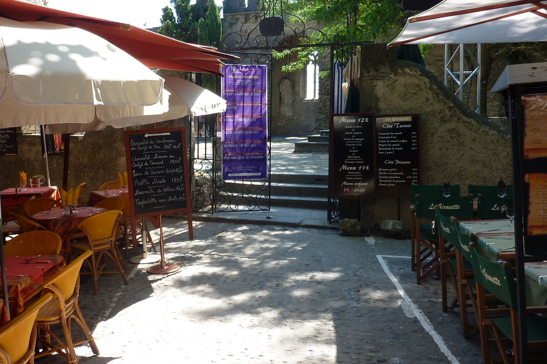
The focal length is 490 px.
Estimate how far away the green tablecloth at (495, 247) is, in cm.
342.0
